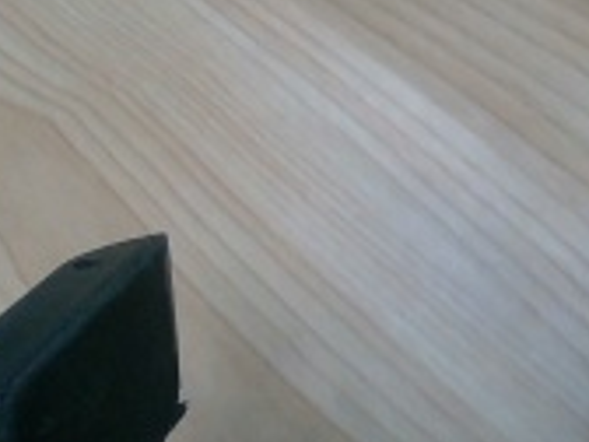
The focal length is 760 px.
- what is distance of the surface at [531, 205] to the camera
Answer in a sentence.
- Measured from the camera, the surface at [531, 205] is 13.5 centimeters away.
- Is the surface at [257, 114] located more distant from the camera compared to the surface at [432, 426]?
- yes
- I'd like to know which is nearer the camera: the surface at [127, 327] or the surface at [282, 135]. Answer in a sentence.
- Between the surface at [127, 327] and the surface at [282, 135], the one more in the foreground is the surface at [127, 327].
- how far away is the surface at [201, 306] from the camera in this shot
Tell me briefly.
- The surface at [201, 306] is at a depth of 13.5 centimeters.
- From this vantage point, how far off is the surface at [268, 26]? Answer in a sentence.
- Measured from the camera, the surface at [268, 26] is 17.5 centimeters away.
